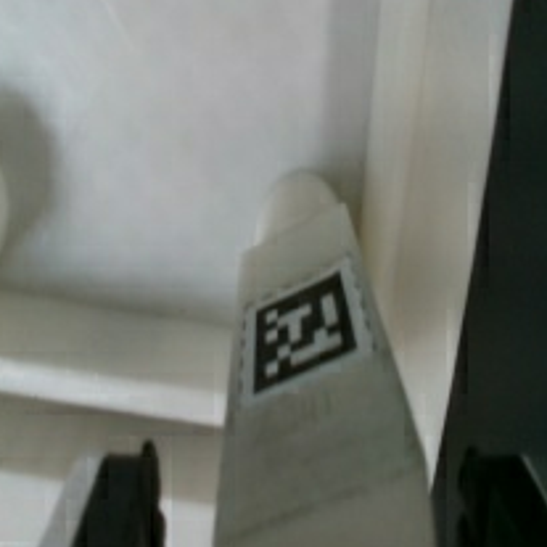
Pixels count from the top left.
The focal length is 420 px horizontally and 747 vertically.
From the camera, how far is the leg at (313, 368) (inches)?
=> 3.0 inches
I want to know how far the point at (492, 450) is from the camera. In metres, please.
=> 0.167 metres
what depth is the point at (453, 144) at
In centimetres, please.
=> 11.0 centimetres
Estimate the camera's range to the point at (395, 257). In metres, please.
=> 0.118 metres
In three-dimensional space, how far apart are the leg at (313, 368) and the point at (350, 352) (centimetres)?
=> 0.7 centimetres
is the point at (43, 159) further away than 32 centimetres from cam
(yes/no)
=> no
